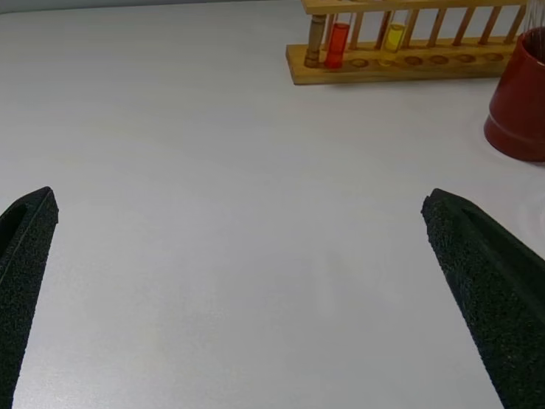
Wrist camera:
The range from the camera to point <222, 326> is 0.32 meters.
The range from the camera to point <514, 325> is 0.10 meters.
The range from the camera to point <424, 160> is 0.44 meters.
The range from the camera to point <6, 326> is 0.08 meters.
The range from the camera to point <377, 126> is 0.47 meters.
